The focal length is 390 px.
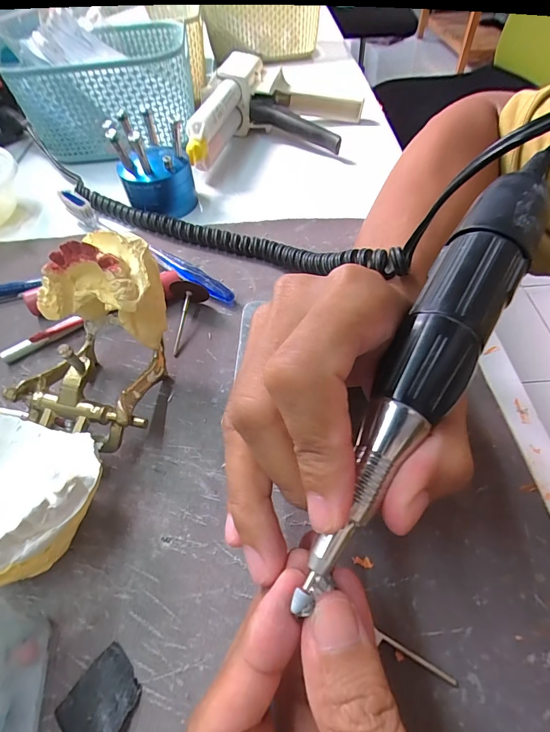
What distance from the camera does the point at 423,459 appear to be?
11.3 cm

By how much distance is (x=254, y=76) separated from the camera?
1.273ft

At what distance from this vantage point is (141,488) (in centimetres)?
18.8

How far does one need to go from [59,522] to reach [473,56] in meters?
2.749

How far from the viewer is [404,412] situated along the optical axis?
0.114m

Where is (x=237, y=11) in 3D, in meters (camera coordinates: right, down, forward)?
(-0.048, -0.448, 0.487)

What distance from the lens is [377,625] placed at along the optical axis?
15.0 cm

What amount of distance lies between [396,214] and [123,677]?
0.870 ft

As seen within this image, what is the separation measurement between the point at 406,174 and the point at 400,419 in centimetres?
20.8

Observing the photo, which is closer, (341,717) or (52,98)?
(341,717)

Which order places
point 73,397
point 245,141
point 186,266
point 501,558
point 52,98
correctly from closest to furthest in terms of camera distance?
point 501,558 → point 73,397 → point 186,266 → point 52,98 → point 245,141

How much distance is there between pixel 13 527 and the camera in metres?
0.135

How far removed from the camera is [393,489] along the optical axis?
111mm

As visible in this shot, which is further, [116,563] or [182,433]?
[182,433]

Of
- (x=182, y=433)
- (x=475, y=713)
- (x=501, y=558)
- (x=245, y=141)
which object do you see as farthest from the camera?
(x=245, y=141)

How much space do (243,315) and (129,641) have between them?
178 millimetres

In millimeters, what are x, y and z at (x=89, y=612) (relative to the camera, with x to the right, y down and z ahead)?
(-76, 102, 159)

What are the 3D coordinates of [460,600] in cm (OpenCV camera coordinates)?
(7.5, 9.5, 15.5)

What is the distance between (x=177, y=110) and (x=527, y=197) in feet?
1.134

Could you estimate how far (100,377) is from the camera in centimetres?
23.0

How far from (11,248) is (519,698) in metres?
0.407

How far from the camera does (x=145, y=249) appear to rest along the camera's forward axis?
0.196 m
